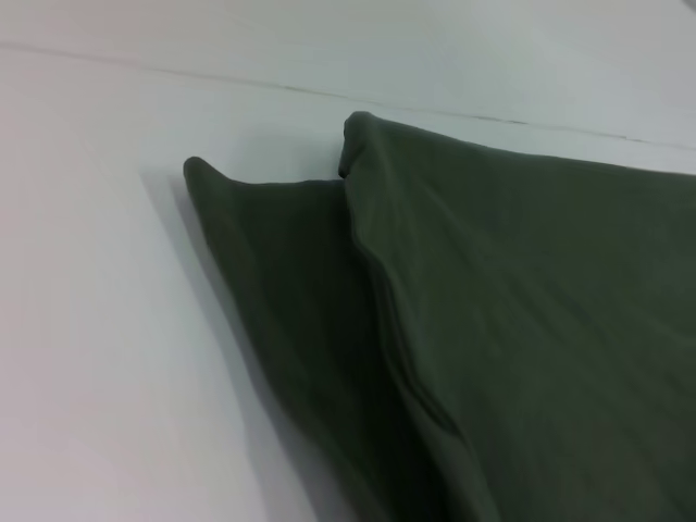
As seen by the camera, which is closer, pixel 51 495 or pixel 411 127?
pixel 51 495

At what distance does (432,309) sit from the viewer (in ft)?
0.951

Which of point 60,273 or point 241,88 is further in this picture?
point 241,88

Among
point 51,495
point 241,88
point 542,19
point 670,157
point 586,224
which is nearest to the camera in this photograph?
point 51,495

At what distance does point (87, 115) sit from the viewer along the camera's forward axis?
286 mm

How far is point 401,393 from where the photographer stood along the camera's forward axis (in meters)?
0.248

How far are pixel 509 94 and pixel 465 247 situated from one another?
0.202 metres

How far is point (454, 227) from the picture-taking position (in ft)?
1.100

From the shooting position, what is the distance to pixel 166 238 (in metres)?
0.256

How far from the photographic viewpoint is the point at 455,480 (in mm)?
231

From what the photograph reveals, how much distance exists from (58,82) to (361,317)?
0.555 feet

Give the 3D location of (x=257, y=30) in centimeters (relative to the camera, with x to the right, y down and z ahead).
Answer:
(-5.0, -14.0, 39.9)

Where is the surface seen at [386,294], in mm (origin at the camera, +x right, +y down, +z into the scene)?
(19, 12, 276)

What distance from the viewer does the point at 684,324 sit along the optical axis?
1.218 feet

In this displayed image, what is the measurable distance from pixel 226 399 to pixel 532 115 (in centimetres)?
34.3

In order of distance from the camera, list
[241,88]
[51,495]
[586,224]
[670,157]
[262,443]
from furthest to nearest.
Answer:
[670,157], [586,224], [241,88], [262,443], [51,495]

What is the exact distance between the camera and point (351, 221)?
30.2cm

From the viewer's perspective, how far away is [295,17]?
0.430 metres

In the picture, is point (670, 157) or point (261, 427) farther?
point (670, 157)

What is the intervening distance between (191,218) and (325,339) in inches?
2.94

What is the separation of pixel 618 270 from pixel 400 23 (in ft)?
0.798

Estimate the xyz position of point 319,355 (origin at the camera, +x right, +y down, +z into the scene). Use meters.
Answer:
(-0.008, 0.033, 0.245)

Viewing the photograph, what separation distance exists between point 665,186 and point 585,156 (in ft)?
0.203
